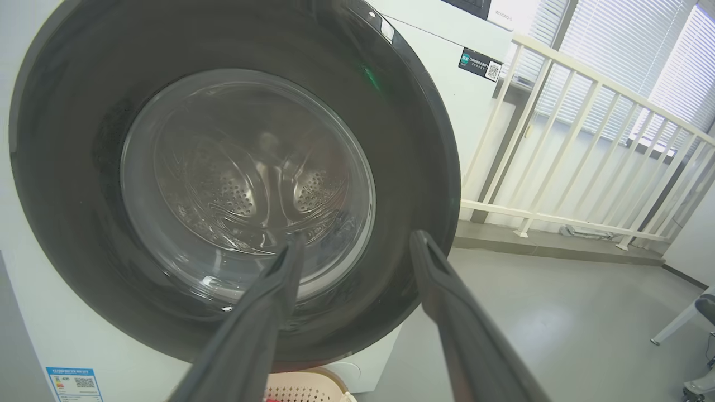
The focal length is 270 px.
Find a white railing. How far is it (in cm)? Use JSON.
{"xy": [616, 214], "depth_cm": 209.5}
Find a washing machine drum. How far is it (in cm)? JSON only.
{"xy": [229, 123], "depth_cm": 34.8}
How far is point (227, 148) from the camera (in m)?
0.37
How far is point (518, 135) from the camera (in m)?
1.62
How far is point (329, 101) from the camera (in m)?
0.32
